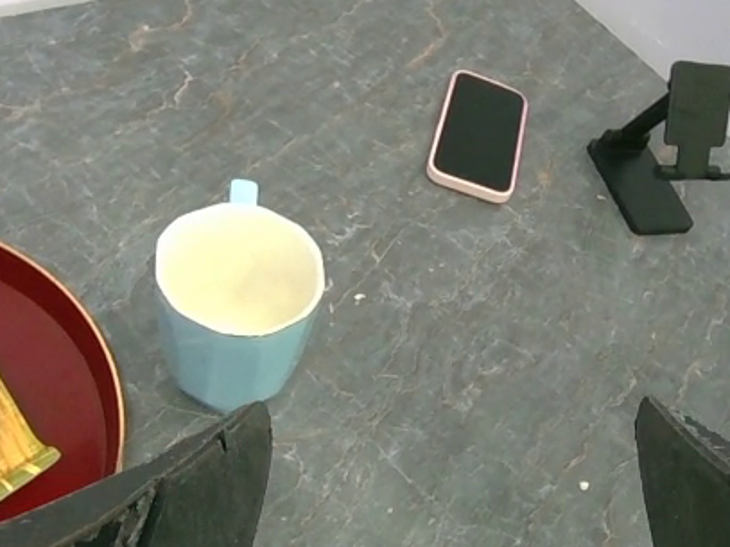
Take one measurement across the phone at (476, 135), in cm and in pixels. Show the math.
True size ≈ 7.7 cm
Opposite edges: (438, 125), (521, 148)
Size in the image = √((521 − 438)² + (148 − 125)²) = 86 px
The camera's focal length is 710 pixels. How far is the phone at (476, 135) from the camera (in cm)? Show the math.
Depth = focal length × true size ÷ size in the image = 710 × 7.7 ÷ 86 = 63.6 cm
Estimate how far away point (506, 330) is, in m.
0.528
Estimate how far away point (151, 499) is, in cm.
9.3
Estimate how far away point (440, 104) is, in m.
0.647
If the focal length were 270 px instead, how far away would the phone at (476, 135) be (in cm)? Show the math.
Depth = focal length × true size ÷ size in the image = 270 × 7.7 ÷ 86 = 24.2 cm
